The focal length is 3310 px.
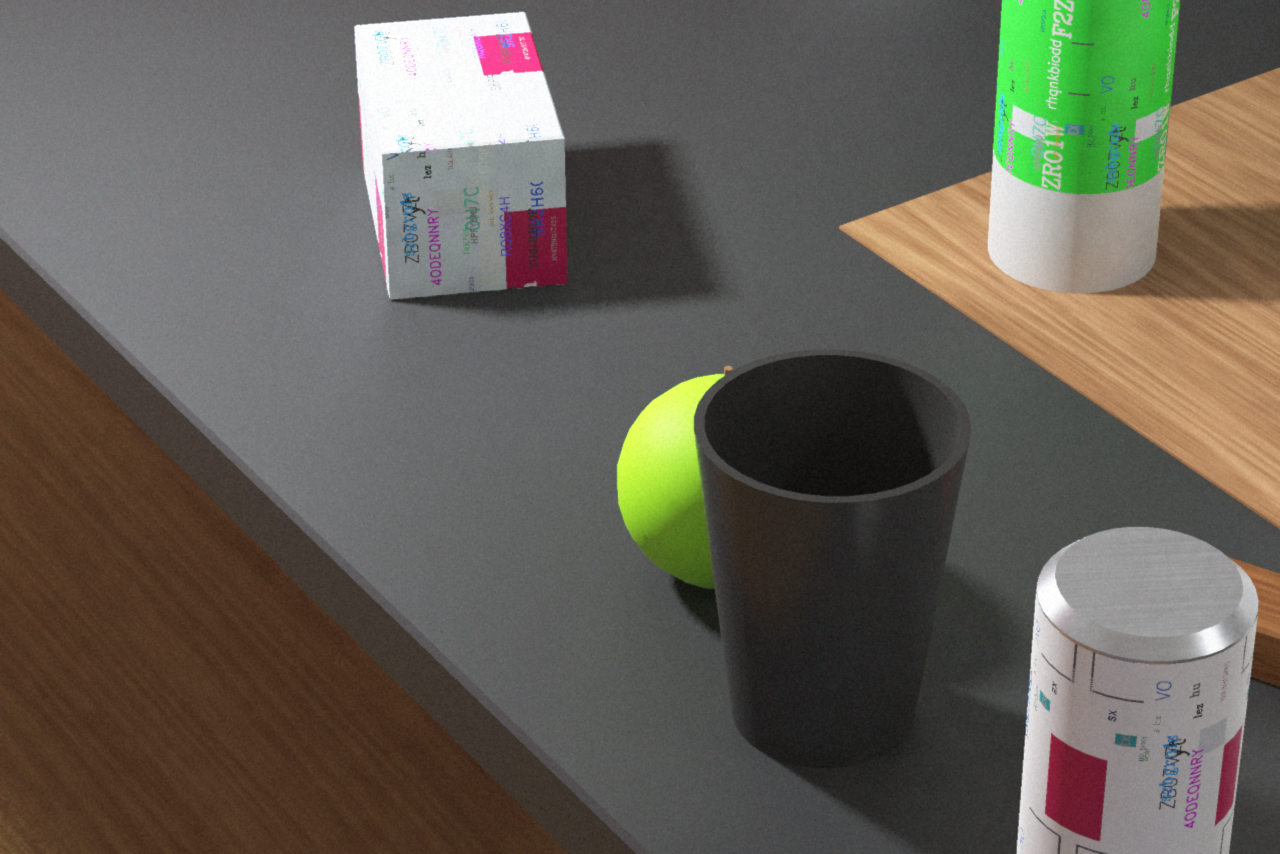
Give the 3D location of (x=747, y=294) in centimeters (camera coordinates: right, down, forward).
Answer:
(3.8, -4.7, 116.7)

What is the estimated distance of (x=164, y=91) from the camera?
1297 millimetres

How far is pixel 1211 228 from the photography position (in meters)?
1.201

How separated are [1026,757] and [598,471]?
282mm

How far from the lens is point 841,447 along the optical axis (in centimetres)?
95.8

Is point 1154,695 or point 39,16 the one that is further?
point 39,16

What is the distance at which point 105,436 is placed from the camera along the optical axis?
7.239 ft

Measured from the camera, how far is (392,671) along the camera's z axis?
102.7cm

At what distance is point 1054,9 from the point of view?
1108 mm

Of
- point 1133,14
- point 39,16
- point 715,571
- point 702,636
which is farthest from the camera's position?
point 39,16

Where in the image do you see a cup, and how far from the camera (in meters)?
(828, 562), 0.898 meters

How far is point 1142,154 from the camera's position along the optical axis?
114.0cm

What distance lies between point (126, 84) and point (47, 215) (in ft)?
0.341

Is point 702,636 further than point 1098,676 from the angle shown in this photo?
Yes

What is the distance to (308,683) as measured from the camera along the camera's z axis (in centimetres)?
198.3

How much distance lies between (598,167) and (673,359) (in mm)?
137

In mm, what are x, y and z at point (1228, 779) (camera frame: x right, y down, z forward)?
(144, 86, 811)

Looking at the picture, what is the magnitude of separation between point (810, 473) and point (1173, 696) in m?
0.200
